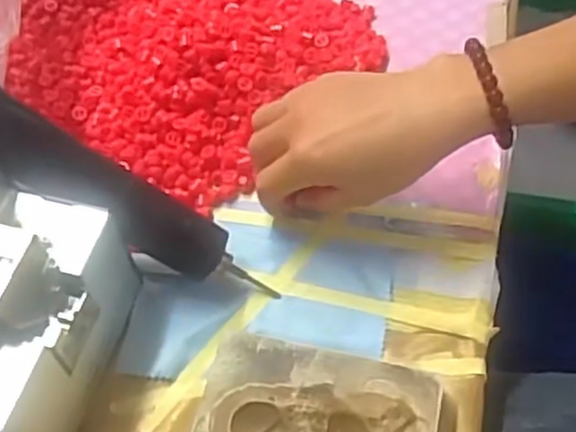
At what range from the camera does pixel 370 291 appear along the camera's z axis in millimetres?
413

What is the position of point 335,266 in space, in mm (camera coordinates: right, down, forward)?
(28, 30, 422)

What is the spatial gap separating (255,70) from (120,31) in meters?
0.108

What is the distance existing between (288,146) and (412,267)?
0.334 ft

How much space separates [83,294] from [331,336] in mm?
139

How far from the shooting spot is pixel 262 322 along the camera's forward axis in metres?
0.405

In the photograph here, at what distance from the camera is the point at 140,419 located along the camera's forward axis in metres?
0.376

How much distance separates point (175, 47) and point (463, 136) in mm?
204

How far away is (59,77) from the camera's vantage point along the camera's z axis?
19.76 inches

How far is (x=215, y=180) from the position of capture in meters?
0.460

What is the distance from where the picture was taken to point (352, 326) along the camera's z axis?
0.403m

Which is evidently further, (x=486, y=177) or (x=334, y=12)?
(x=334, y=12)

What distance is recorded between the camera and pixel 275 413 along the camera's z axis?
1.136 feet

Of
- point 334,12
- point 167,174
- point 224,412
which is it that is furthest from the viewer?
point 334,12

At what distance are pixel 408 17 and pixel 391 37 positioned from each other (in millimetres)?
22

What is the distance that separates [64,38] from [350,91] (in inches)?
10.16

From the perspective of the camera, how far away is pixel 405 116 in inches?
14.63

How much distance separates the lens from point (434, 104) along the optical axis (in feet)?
1.219

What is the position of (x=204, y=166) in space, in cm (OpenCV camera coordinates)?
(-5.3, -3.1, 46.1)

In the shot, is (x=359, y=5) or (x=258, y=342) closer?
(x=258, y=342)

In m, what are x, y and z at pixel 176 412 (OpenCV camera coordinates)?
(-0.059, 0.105, 0.374)

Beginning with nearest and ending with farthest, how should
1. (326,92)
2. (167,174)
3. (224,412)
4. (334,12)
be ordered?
(224,412), (326,92), (167,174), (334,12)

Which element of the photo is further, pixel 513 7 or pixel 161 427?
pixel 513 7
